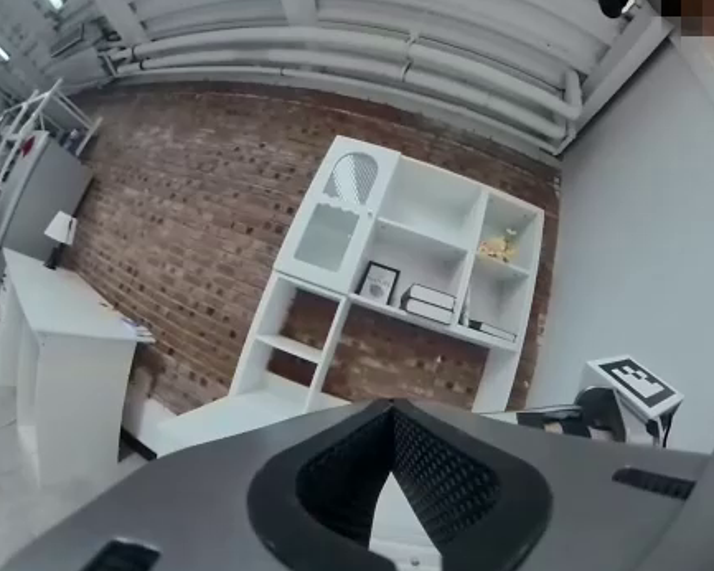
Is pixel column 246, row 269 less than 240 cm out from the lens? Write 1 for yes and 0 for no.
1

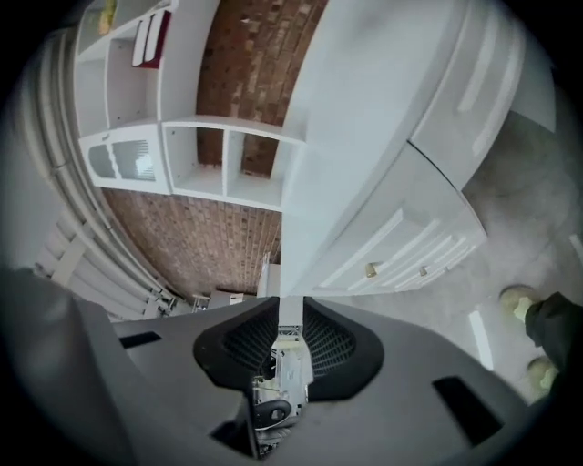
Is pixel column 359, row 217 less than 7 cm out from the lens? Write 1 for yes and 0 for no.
0

